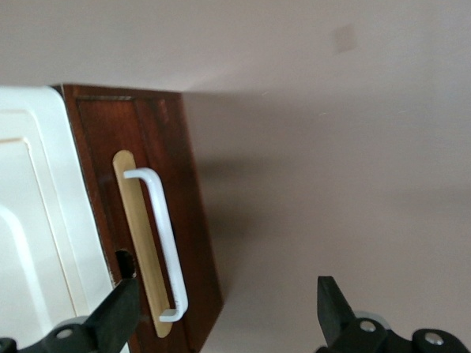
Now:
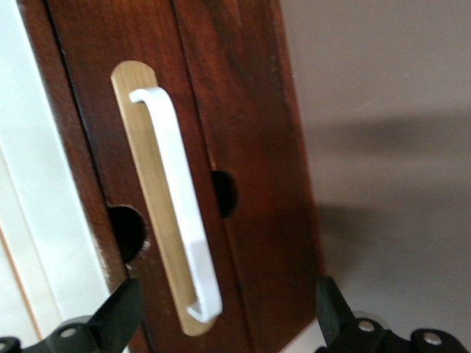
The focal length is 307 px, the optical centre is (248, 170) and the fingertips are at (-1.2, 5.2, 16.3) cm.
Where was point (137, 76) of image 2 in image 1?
[126, 160]
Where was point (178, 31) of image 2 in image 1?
[140, 128]
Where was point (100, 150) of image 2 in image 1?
[109, 212]
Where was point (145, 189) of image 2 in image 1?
[133, 236]
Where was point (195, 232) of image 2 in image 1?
[172, 251]
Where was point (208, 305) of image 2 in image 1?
[182, 304]
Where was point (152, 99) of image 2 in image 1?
[147, 176]
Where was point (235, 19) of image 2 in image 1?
[164, 116]
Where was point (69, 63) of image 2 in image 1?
[92, 155]
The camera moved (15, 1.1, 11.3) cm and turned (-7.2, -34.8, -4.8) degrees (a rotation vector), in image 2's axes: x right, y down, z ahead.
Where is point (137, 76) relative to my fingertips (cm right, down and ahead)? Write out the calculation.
In image 1: (126, 160)
Lens distortion: small
With the camera's turn undone = (126, 160) rotated by (7.2, 34.8, 4.8) degrees = (322, 119)
Disparity in x = 322 - 137 = 185 px
Pixels from centre = 322 - 248 = 74 px
Depth = (focal length × move right - pixels from centre × move ahead) / disparity = (307 × 15 - 74 × 11.3) / 185 = (4605 - 836.2) / 185 = 3768.8 / 185 = 20.4 cm
Right of the camera = (x - centre x) × depth / focal length = (137 - 248) × 20.4 / 307 = -7.4 cm
Down from the camera = (y - centre y) × depth / focal length = (76 - 170) × 20.4 / 307 = -6.2 cm
Offset = (right, down, depth) - fingertips = (-7.4, -6.2, 20.4) - (-1.2, 5.2, 16.3) = (-6.2, -11.4, 4.1) cm
Between the fingers? no
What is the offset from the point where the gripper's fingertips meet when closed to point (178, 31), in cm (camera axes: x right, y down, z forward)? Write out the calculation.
In image 1: (140, 128)
Lens distortion: small
With the camera's turn undone = (140, 128) rotated by (7.2, 34.8, 4.8) degrees = (338, 87)
Disparity in x = 338 - 178 = 160 px
Pixels from centre = 338 - 248 = 90 px
Depth = (focal length × move right - pixels from centre × move ahead) / disparity = (307 × 15 - 90 × 11.3) / 160 = (4605 - 1017) / 160 = 3588 / 160 = 22.4 cm
Right of the camera = (x - centre x) × depth / focal length = (178 - 248) × 22.4 / 307 = -5.1 cm
Down from the camera = (y - centre y) × depth / focal length = (31 - 170) × 22.4 / 307 = -10.1 cm
Offset = (right, down, depth) - fingertips = (-5.1, -10.1, 22.4) - (-1.2, 5.2, 16.3) = (-3.9, -15.3, 6.1) cm
Between the fingers? no
